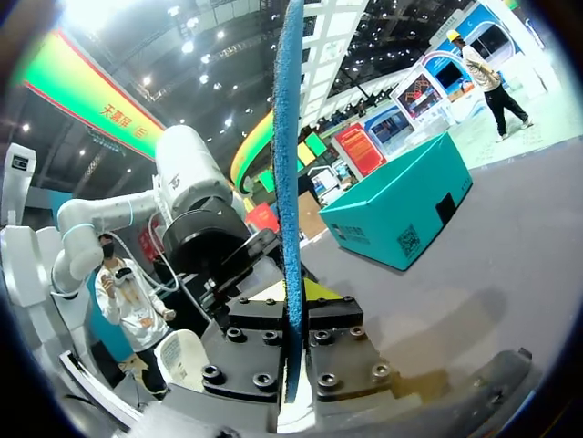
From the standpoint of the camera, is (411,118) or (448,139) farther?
(411,118)

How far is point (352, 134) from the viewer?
23.628 feet

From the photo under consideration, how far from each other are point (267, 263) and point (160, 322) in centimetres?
131.0

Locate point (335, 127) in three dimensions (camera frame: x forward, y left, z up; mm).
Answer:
(7884, -1771, 3649)

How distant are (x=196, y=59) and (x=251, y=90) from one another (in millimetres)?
2559

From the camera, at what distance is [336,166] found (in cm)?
744.4

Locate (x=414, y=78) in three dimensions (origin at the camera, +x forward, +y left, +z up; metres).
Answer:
(4.492, -4.005, 4.424)

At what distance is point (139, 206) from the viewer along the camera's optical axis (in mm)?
502

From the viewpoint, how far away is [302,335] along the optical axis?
79mm

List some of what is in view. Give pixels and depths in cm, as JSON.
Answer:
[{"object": "insole", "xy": [290, 182], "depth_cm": 6.8}]

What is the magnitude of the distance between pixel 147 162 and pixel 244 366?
733.7 cm

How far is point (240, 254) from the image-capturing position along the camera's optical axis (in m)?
0.20

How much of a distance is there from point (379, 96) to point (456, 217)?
9.82m

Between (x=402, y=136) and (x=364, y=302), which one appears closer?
(x=364, y=302)

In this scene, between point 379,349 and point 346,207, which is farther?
point 346,207

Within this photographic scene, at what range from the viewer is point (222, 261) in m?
0.20

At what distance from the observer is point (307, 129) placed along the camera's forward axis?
7922 mm

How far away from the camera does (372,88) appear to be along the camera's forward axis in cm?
747.9
